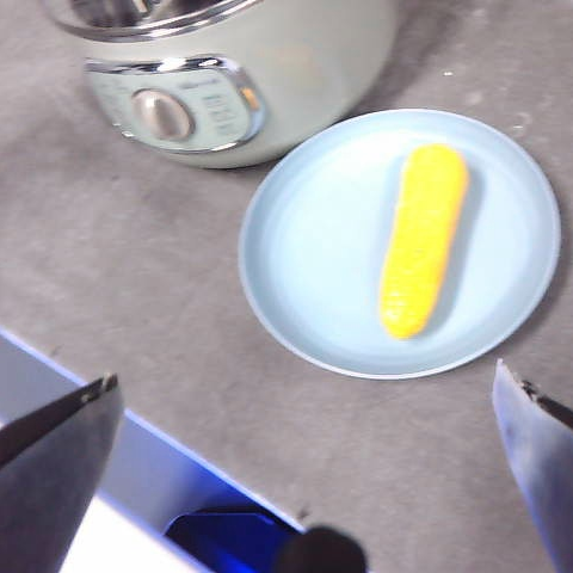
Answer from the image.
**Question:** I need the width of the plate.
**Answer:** 20.1 cm.

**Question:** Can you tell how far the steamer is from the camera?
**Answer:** 32.5 cm.

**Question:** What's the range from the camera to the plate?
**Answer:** 37.4 cm.

